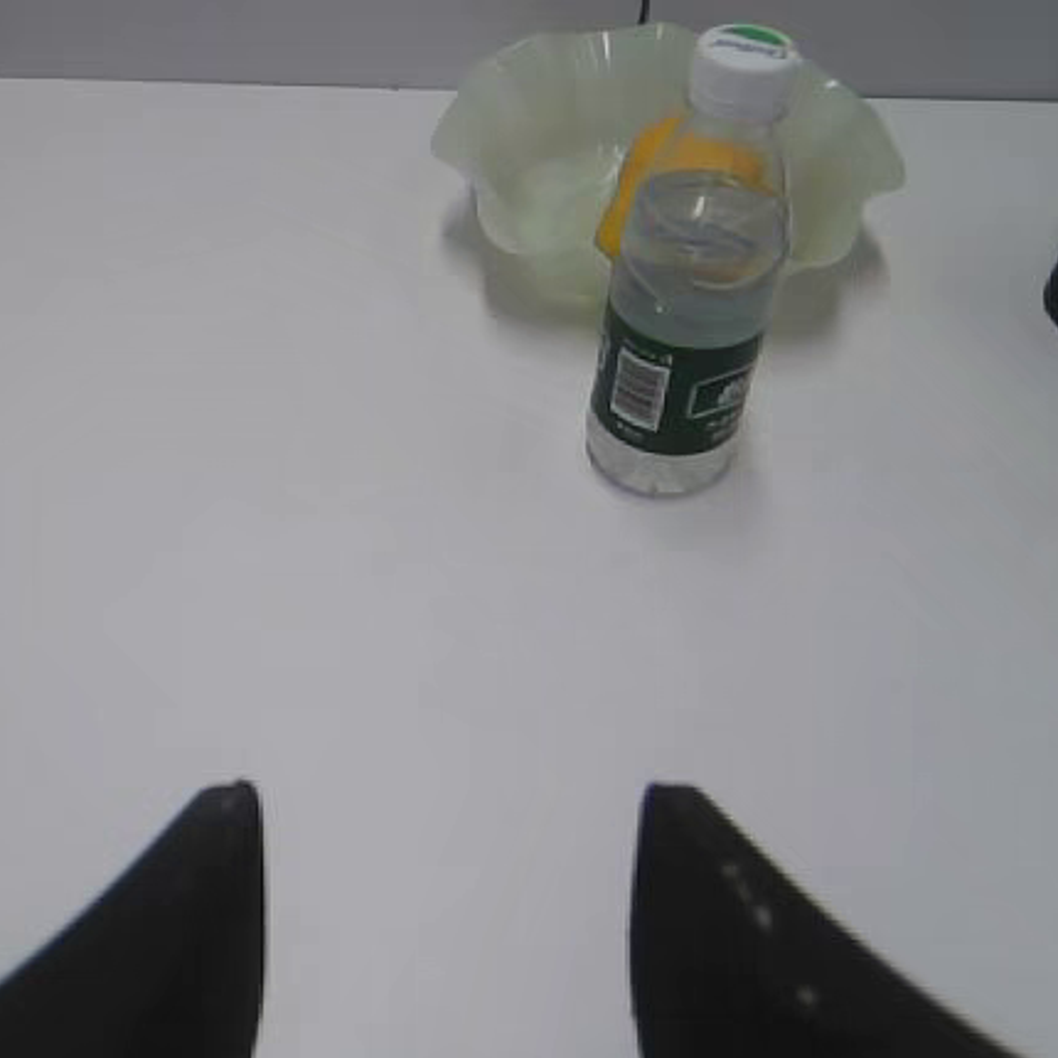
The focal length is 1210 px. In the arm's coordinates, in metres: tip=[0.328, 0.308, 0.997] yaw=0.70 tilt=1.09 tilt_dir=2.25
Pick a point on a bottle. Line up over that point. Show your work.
Bottle: at (704, 234)
Where the gripper would land: below the image
Error right in the image ≈ 0.093 m
Error up in the image ≈ 0.289 m
Image right, in the arm's axes = (cos(yaw), sin(yaw)) = (cos(0.70), sin(0.70)) = (0.765, 0.644)
Image up, in the arm's axes = (-sin(yaw), cos(yaw)) = (-0.644, 0.765)
Move = error right × image right + error up × image up = 0.093 × (0.765, 0.644) + 0.289 × (-0.644, 0.765) = (-0.115, 0.281) m
Goal = tip + move = (0.328, 0.308) + (-0.115, 0.281) = (0.213, 0.589) m
Distance to move = √((-0.115)² + 0.281²) = 0.304 m
Lined up before moving (within 0.02 m)? 0.304 ≥ 0.02, so no
